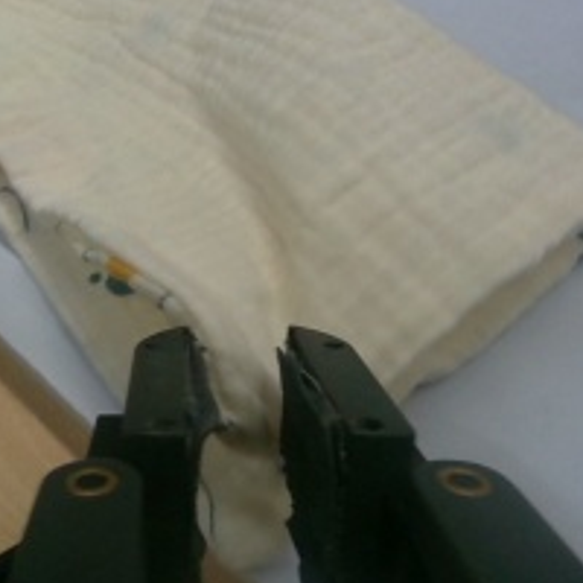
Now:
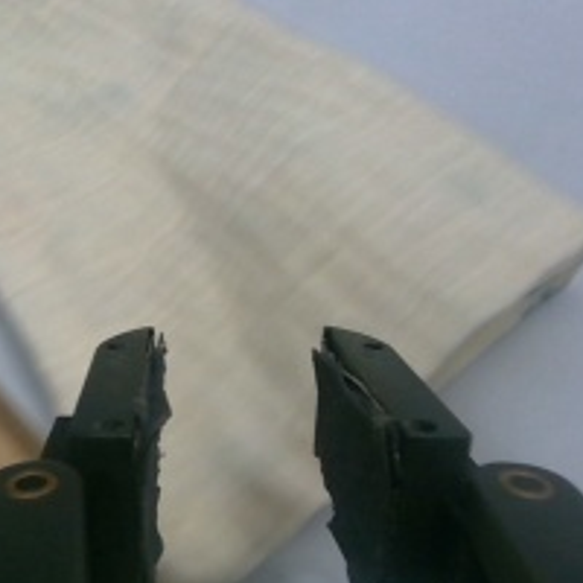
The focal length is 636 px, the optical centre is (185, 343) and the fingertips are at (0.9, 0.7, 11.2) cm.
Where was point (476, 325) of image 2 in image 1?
[499, 282]
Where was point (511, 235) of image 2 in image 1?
[543, 183]
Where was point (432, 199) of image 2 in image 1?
[464, 140]
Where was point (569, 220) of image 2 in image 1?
out of view
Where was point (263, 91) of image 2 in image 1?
[294, 19]
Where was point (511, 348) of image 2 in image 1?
[560, 300]
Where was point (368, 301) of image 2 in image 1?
[391, 242]
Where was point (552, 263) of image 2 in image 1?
out of view
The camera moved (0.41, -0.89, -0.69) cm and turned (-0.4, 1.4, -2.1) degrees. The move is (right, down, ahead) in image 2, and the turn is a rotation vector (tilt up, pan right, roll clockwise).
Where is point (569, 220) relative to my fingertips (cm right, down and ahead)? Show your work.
Match in image 1: out of view, so can't triangulate
Estimated depth ≈ 16.9 cm
Right of the camera = (x − centre x) × depth ÷ focal length = (569 − 185) × 16.9 ÷ 636 = 10.2 cm
Down from the camera = (y − centre y) × depth ÷ focal length = (220 − 343) × 16.9 ÷ 636 = -3.3 cm
From the fingertips = (right, down, depth) − fingertips = (10.2, -3.3, 16.9) − (0.9, 0.7, 11.2) = (9.3, -4.0, 5.7) cm
Would the fingertips close on that exact spot? no
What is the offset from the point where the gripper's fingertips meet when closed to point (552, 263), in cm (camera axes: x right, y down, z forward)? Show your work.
Match in image 1: out of view, so can't triangulate
Estimated depth ≈ 16.3 cm
Right of the camera = (x − centre x) × depth ÷ focal length = (552 − 185) × 16.3 ÷ 636 = 9.4 cm
Down from the camera = (y − centre y) × depth ÷ focal length = (263 − 343) × 16.3 ÷ 636 = -2.1 cm
From the fingertips = (right, down, depth) − fingertips = (9.4, -2.1, 16.3) − (0.9, 0.7, 11.2) = (8.5, -2.8, 5.1) cm
Would the fingertips close on that exact spot? no
